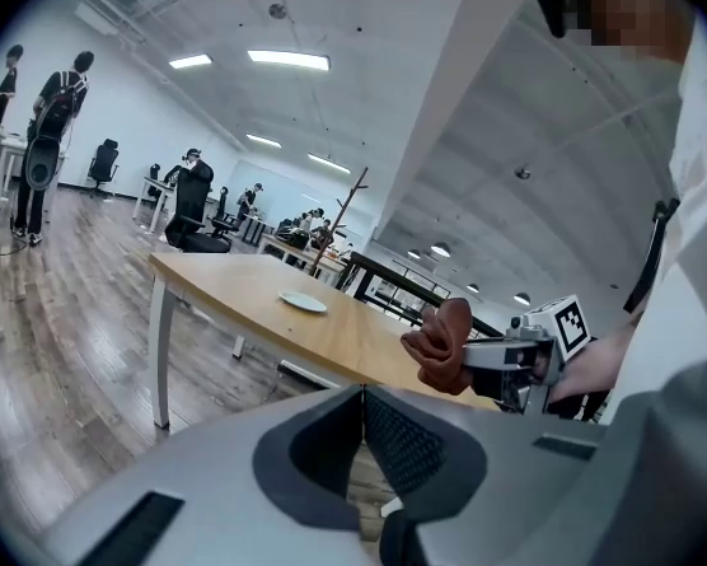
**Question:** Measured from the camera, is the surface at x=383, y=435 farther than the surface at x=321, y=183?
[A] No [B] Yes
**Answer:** [A] No

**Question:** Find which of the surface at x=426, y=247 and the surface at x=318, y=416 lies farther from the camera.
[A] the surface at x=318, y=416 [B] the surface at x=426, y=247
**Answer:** [B] the surface at x=426, y=247

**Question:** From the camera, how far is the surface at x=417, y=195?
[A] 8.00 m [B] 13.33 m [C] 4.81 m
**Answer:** [C] 4.81 m

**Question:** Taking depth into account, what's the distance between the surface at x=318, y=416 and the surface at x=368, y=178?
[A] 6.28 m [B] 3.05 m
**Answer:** [A] 6.28 m

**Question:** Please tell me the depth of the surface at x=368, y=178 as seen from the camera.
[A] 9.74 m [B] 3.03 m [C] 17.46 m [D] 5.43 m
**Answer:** [D] 5.43 m

